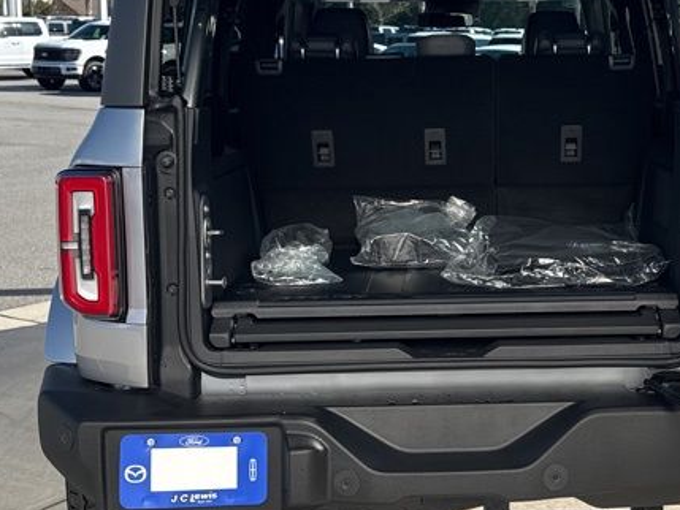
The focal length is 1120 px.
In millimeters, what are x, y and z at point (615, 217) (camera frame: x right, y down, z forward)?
(972, -129, 3872)

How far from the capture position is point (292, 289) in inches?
123

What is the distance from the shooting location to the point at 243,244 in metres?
3.46

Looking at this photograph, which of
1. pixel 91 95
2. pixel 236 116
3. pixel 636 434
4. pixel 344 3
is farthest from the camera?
pixel 91 95

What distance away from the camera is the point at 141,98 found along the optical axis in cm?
267

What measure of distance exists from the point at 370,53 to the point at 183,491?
7.27ft

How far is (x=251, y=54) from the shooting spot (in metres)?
3.85

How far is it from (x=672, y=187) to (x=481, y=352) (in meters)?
0.87

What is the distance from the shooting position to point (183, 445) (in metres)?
2.53

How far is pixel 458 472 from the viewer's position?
8.13 feet

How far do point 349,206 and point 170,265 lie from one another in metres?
1.33

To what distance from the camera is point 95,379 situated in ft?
9.02

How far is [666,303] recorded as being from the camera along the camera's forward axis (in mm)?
2646

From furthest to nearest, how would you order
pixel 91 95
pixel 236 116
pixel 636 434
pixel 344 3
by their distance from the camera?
1. pixel 91 95
2. pixel 344 3
3. pixel 236 116
4. pixel 636 434

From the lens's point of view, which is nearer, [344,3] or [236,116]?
[236,116]

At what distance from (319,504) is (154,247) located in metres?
0.69

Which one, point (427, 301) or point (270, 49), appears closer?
point (427, 301)

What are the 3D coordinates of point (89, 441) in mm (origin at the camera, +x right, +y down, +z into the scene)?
(-531, 397, 2564)

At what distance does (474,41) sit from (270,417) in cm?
221

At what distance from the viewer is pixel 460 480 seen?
97.4 inches

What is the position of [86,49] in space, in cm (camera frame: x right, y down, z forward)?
(-579, -477, 2663)

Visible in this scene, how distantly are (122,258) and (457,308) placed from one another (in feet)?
2.54
